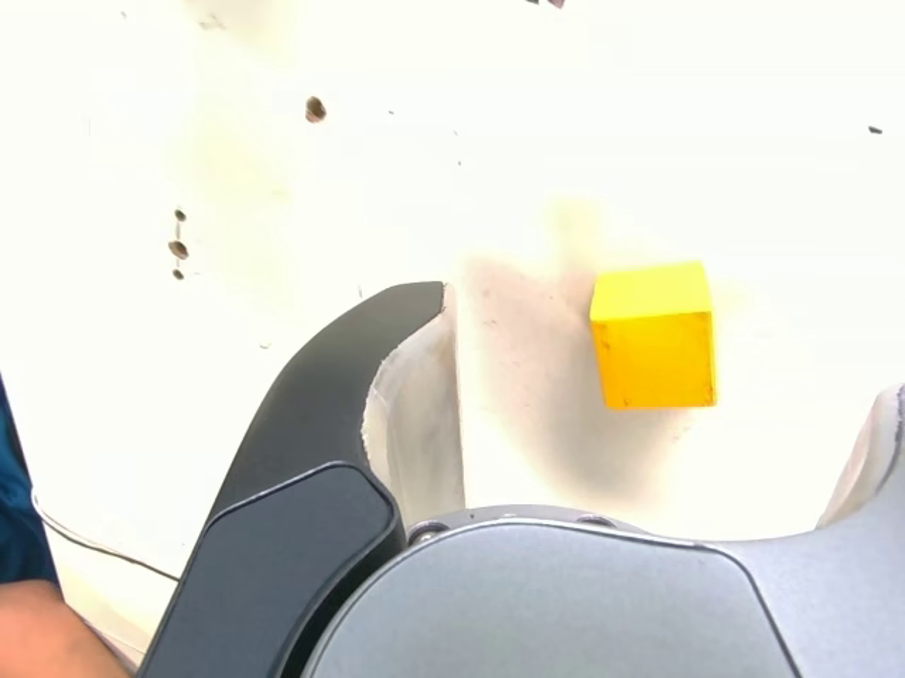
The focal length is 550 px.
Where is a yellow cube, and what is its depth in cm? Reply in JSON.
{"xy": [654, 335], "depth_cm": 19.3}
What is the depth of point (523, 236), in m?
0.230
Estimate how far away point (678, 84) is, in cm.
18.5
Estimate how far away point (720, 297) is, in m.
0.218
